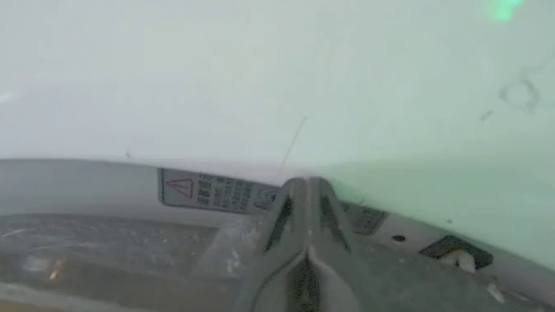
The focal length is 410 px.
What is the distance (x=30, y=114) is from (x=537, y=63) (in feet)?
0.364

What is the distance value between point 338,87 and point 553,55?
0.037 metres

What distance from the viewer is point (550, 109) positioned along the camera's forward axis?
0.240 feet

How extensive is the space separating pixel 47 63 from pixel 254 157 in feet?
0.158

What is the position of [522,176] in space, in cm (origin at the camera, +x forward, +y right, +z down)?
(8.6, 5.4, 0.4)

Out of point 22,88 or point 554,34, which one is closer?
point 554,34

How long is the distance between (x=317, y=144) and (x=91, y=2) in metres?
0.052

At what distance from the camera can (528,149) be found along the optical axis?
81 millimetres

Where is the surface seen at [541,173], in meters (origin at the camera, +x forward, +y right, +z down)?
(0.085, 0.058, 0.004)

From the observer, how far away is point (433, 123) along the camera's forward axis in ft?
0.264

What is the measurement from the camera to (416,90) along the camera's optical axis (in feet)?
0.248

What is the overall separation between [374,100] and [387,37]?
0.54 inches

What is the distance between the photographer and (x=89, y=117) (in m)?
0.099

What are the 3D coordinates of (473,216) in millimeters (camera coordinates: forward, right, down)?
(99, 49, 15)

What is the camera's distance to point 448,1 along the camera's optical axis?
0.063 m

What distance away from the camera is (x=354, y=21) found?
6.8 cm

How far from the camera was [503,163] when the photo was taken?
0.277ft

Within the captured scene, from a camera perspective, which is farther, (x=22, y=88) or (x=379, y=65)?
(x=22, y=88)

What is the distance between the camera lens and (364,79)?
76 millimetres
